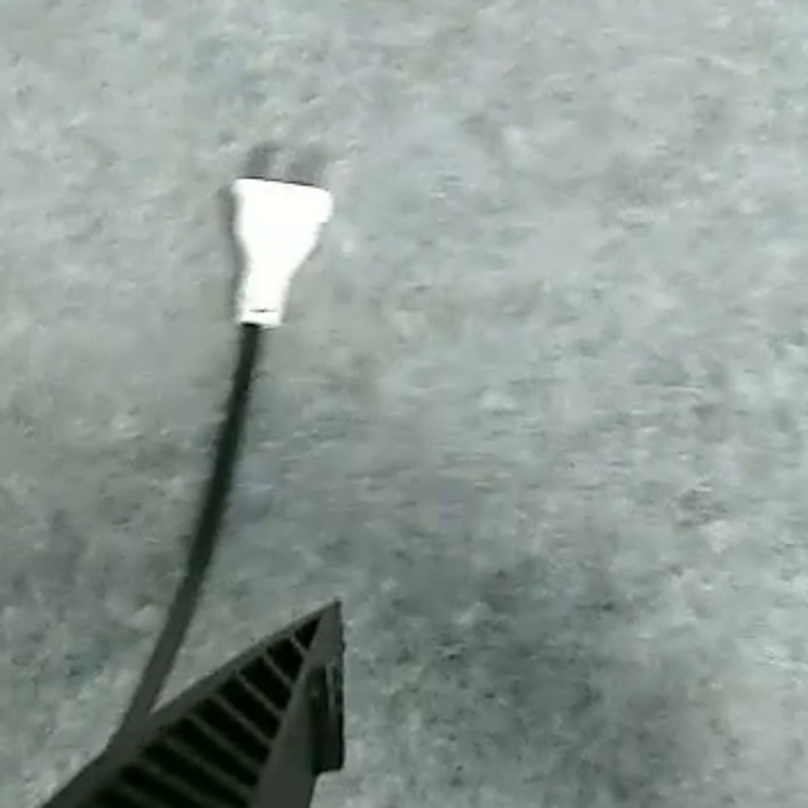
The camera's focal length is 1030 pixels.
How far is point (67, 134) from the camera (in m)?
0.30
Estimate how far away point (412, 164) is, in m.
0.29
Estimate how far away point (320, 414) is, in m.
0.27
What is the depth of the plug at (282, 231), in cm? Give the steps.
Physical size ≈ 3.5 cm
Edges: (282, 182), (282, 315)
Apparent size = 315 − 182 = 133 px
Depth = focal length × physical size / apparent size = 1030 × 3.5 / 133 = 27.1 cm
